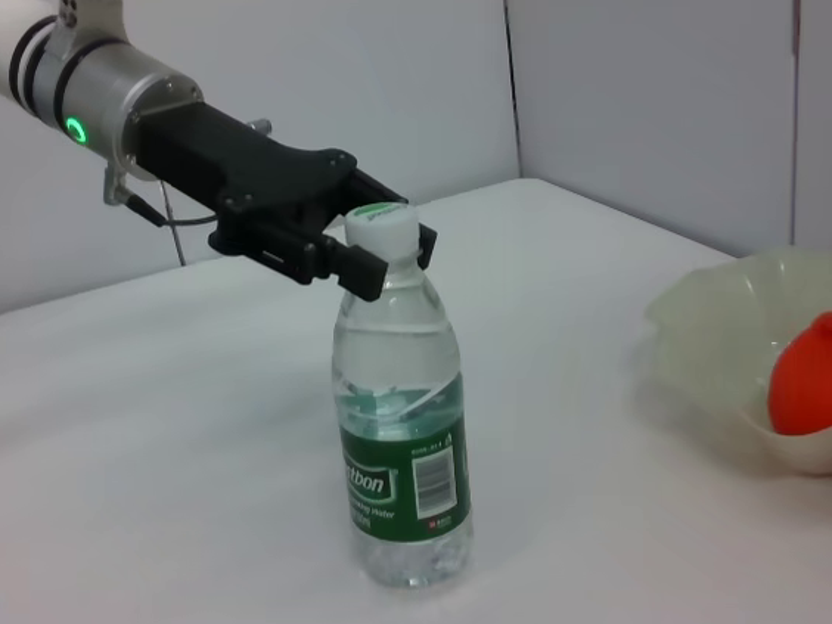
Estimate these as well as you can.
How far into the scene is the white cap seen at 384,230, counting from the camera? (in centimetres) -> The white cap seen at 384,230 sits about 38.2 cm away.
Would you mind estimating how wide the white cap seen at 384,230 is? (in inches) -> About 1.2 in, judging by the image.
